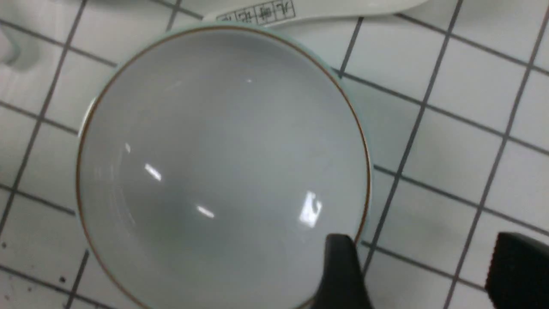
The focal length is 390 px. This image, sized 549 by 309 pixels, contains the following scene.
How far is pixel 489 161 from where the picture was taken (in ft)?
0.706

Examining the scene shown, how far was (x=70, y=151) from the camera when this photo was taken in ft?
0.693

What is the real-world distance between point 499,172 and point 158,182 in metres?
0.186

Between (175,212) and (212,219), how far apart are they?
20 millimetres

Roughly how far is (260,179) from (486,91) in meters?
0.134

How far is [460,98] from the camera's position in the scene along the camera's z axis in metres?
0.216

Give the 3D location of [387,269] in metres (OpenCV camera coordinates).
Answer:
(0.058, 0.059, 0.213)

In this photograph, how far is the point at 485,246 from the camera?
0.703ft

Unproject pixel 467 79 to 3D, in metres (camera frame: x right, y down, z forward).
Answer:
(0.102, -0.045, 0.216)

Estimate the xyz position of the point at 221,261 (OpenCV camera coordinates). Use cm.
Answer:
(-3.3, 5.4, 21.1)

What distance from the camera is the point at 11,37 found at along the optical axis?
0.211 meters

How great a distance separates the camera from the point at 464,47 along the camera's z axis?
0.216 metres

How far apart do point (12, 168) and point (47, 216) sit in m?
0.032

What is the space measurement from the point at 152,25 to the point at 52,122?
0.245 ft

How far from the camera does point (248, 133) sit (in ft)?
0.698

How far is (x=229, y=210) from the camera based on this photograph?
0.697ft

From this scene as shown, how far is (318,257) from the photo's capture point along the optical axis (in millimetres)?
207

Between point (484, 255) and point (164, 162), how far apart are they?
0.181 metres
